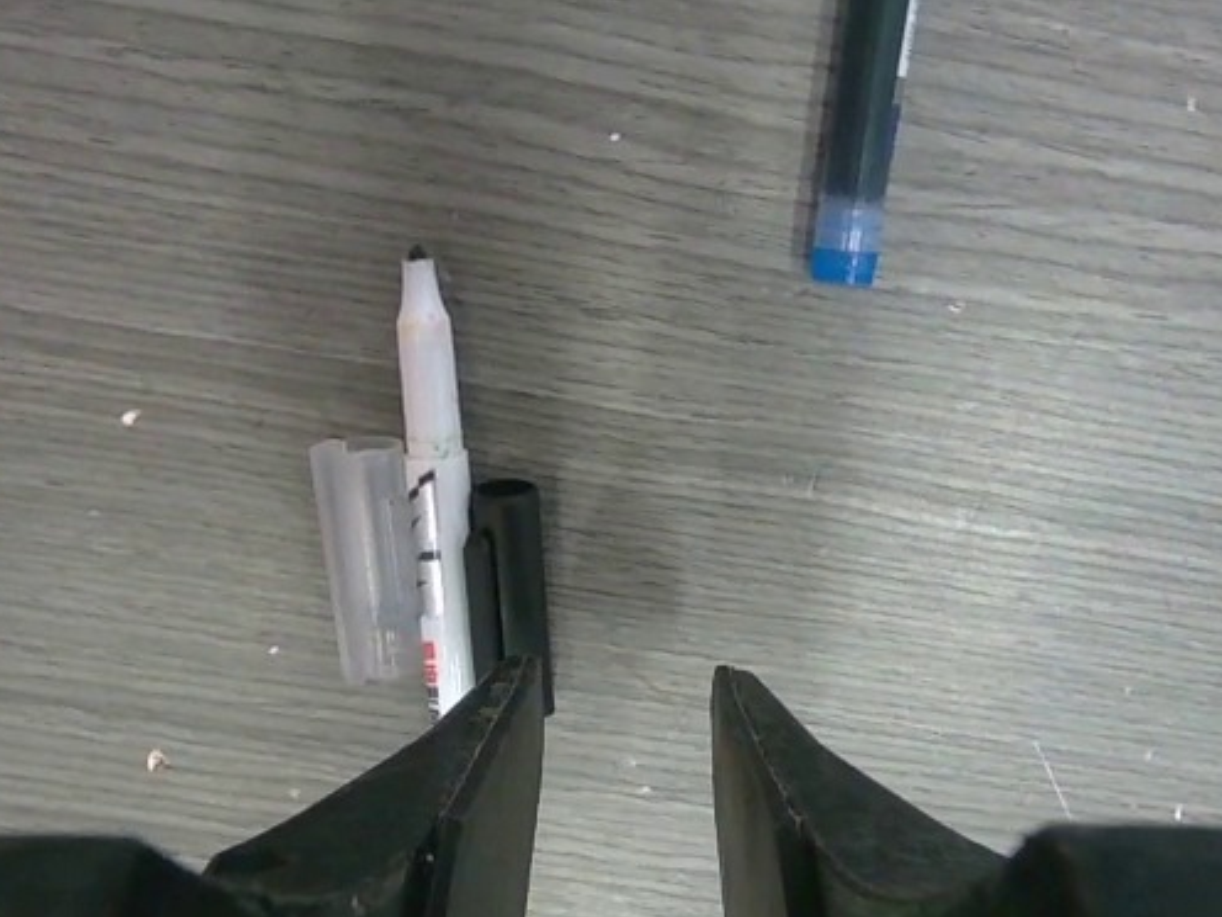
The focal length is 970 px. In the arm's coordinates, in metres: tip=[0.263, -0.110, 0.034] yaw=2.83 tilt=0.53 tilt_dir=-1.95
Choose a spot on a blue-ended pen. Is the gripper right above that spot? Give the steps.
Blue-ended pen: at (878, 11)
Spot straight below the gripper: (618, 626)
Error right in the image ≈ 0.034 m
Error up in the image ≈ 0.094 m
Image right, in the arm's axes = (cos(yaw), sin(yaw)) = (cos(2.83), sin(2.83)) = (-0.952, 0.307)
Image up, in the arm's axes = (-sin(yaw), cos(yaw)) = (-0.307, -0.952)
Move = error right · image right + error up · image up = 0.034 · (-0.952, 0.307) + 0.094 · (-0.307, -0.952) = (-0.061, -0.079) m
Goal = tip + move = (0.263, -0.110) + (-0.061, -0.079) = (0.202, -0.189) m
Distance to move = √((-0.061)² + (-0.079)²) = 0.100 m
Lined up (within 0.02 m)? 0.100 ≥ 0.02, so no
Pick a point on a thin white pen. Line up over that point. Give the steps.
Thin white pen: at (429, 393)
Spot straight below the gripper: (618, 626)
Error right in the image ≈ -0.029 m
Error up in the image ≈ 0.042 m
Image right, in the arm's axes = (cos(yaw), sin(yaw)) = (cos(2.83), sin(2.83)) = (-0.952, 0.307)
Image up, in the arm's axes = (-sin(yaw), cos(yaw)) = (-0.307, -0.952)
Move = error right · image right + error up · image up = -0.029 · (-0.952, 0.307) + 0.042 · (-0.307, -0.952) = (0.015, -0.049) m
Goal = tip + move = (0.263, -0.110) + (0.015, -0.049) = (0.278, -0.159) m
Distance to move = √(0.015² + (-0.049)²) = 0.051 m
Already lined up (within 0.02 m)? 0.051 ≥ 0.02, so no
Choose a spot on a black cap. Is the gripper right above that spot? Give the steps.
Black cap: at (506, 578)
Spot straight below the gripper: (618, 626)
Error right in the image ≈ -0.019 m
Error up in the image ≈ 0.013 m
Image right, in the arm's axes = (cos(yaw), sin(yaw)) = (cos(2.83), sin(2.83)) = (-0.952, 0.307)
Image up, in the arm's axes = (-sin(yaw), cos(yaw)) = (-0.307, -0.952)
Move = error right · image right + error up · image up = -0.019 · (-0.952, 0.307) + 0.013 · (-0.307, -0.952) = (0.014, -0.018) m
Goal = tip + move = (0.263, -0.110) + (0.014, -0.018) = (0.277, -0.128) m
Distance to move = √(0.014² + (-0.018)²) = 0.023 m
Lined up (within 0.02 m)? 0.023 ≥ 0.02, so no
